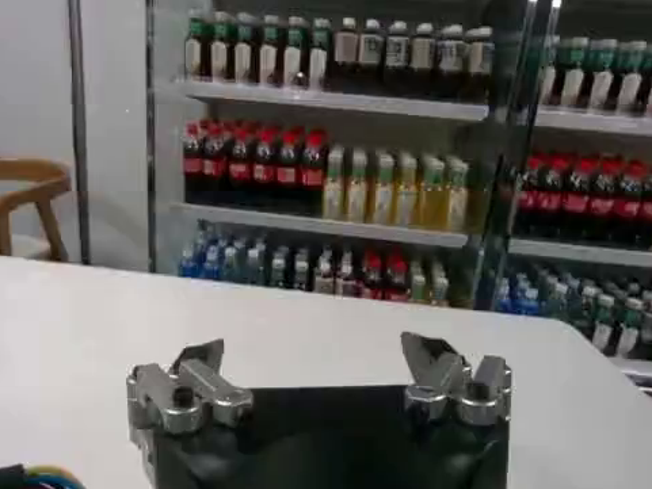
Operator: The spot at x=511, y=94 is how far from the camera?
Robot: 1.136 m
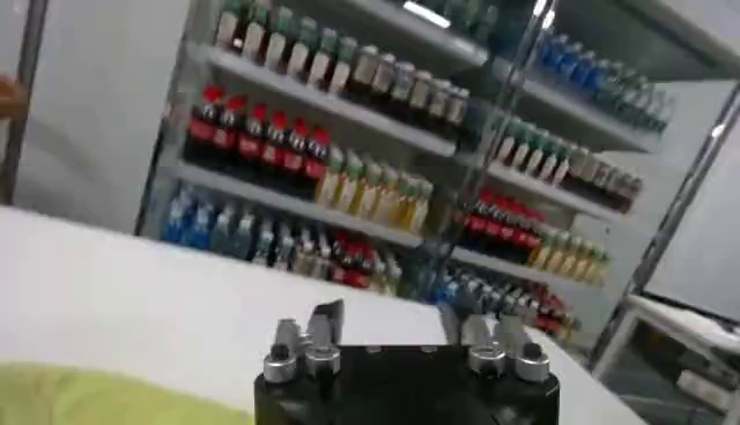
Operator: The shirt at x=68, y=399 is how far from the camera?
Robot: 0.260 m
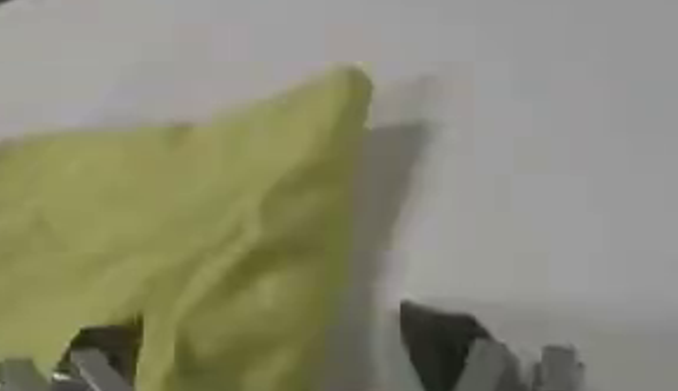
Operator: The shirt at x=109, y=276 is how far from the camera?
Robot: 0.301 m
